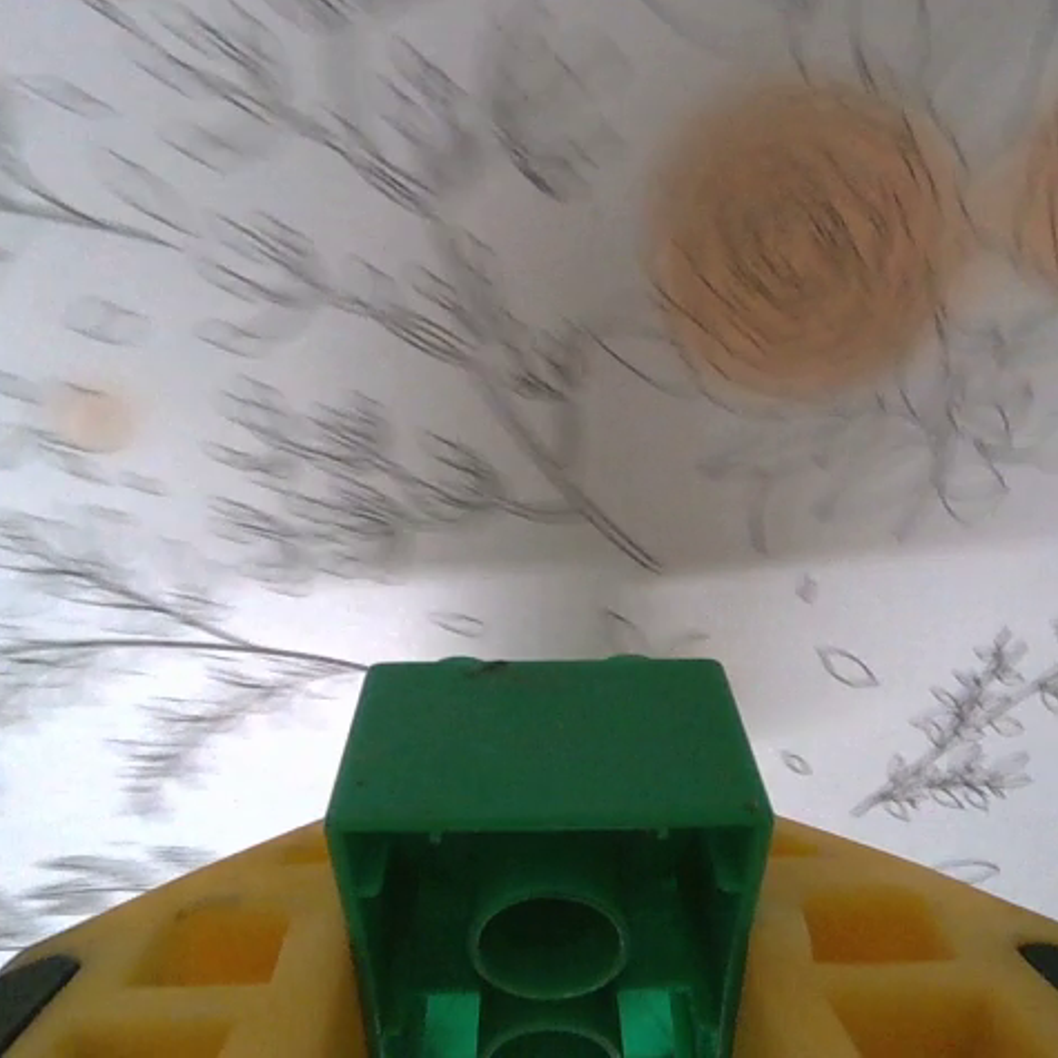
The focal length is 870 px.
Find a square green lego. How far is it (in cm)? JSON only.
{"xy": [551, 825], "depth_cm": 6.1}
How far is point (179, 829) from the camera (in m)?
0.14
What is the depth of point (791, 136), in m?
0.10
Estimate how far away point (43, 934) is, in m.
0.14
